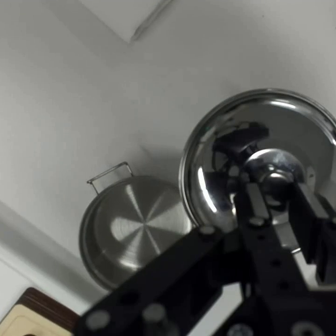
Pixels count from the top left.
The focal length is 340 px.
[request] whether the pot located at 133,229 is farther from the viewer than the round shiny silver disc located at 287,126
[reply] yes
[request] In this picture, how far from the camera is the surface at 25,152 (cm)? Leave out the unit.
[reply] 29.7
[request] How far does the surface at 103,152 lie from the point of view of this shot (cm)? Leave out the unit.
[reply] 30.0
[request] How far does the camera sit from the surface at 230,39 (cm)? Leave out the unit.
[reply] 29.0
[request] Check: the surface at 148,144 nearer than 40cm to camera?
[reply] yes
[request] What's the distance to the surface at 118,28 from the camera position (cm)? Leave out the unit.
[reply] 27.3
